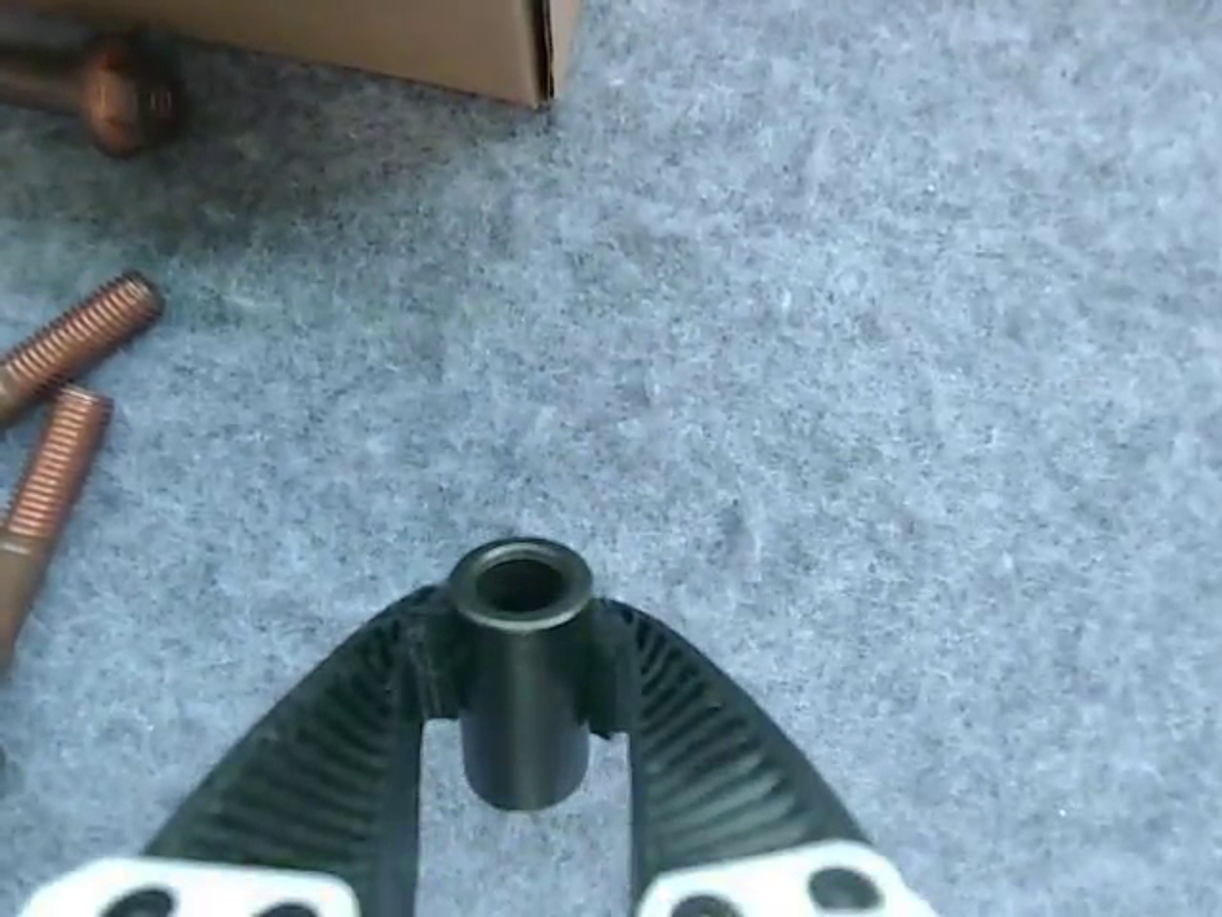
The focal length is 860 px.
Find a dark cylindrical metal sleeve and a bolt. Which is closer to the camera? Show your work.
Dark cylindrical metal sleeve: at (520, 593), depth ≈ 11.7 cm
Bolt: at (117, 86), depth ≈ 15.0 cm
Compare the depths: 11.7 < 15.0
Closer to the camera: dark cylindrical metal sleeve
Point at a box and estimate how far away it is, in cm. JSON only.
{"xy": [503, 48], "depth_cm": 14.1}
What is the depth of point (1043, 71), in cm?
16.5
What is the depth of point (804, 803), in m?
0.087
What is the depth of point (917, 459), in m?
0.161
